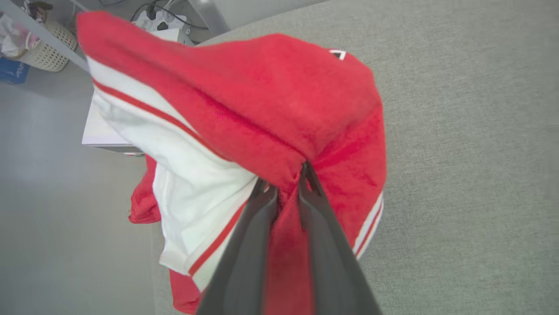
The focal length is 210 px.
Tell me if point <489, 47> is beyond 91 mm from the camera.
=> yes
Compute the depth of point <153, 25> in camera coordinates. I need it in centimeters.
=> about 78.0 cm
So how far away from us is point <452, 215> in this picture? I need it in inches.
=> about 7.3 in
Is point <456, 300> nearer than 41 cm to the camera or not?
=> yes
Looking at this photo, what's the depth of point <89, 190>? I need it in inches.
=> about 30.3 in
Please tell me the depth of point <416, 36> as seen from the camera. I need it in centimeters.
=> about 22.8 cm
